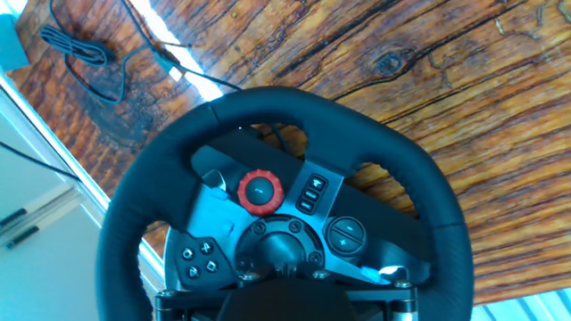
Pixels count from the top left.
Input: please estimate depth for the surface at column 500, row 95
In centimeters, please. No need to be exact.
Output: About 34 centimeters
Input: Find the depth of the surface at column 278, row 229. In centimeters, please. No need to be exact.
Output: About 31 centimeters
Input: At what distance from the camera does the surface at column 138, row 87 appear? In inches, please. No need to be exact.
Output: About 20 inches
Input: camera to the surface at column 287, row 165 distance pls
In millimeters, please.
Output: About 403 millimeters
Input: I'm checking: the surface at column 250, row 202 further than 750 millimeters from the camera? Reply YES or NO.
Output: NO
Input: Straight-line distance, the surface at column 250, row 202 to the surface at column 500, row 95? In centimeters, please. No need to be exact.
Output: About 23 centimeters
